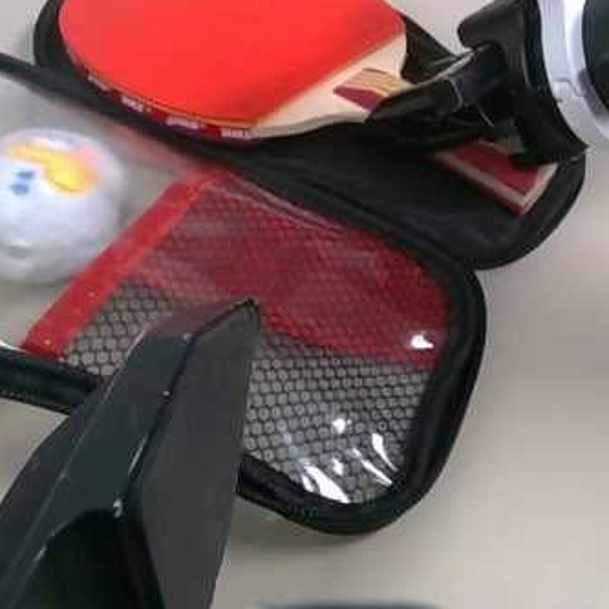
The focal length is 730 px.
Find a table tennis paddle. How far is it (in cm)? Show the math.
Pixel: (256, 75)
Opposite edges: (64, 44), (405, 44)
Span in the image = 405 - 64 = 341 px
Physical span ≈ 15.5 cm
Depth = focal length * physical span / span in the image = 730 * 15.5 / 341 = 33.2 cm
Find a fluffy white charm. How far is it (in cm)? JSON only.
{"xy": [30, 207], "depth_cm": 23.0}
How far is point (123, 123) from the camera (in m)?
0.299
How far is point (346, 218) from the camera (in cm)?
27.3
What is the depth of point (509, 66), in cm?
25.2
